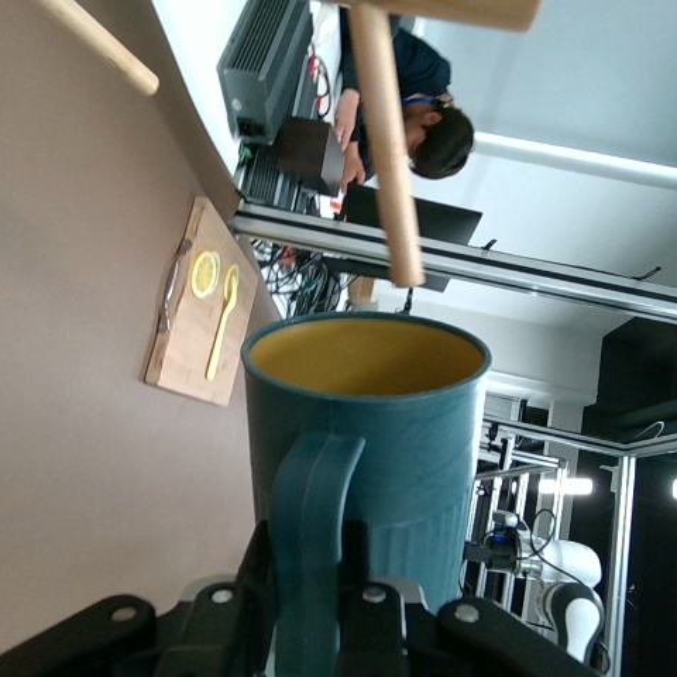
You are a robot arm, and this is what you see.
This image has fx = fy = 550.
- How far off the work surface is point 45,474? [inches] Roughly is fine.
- 0 inches
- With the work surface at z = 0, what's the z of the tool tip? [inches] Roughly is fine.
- 10 inches
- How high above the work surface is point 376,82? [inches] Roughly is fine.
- 10 inches
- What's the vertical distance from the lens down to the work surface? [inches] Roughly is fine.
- 11 inches
